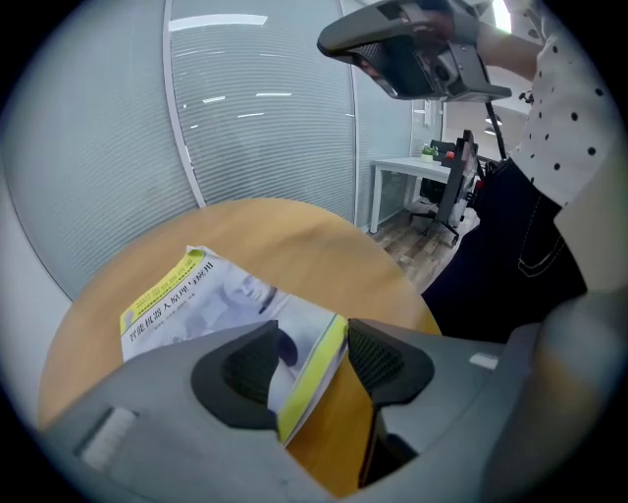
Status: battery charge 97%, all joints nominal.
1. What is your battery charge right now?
My battery charge is at 97%.
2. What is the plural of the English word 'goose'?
Geese
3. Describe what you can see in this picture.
A printed magazine or booklet lies on a round wooden table between my gripper's jaws, while a person in a polka-dot top stands to the right holding another grey device, with a white desk in the background.
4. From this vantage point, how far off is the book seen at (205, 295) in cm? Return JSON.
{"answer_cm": 15}
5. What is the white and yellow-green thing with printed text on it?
A magazine or booklet
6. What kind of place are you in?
It looks like an office with frosted or blind-covered glass partitions.
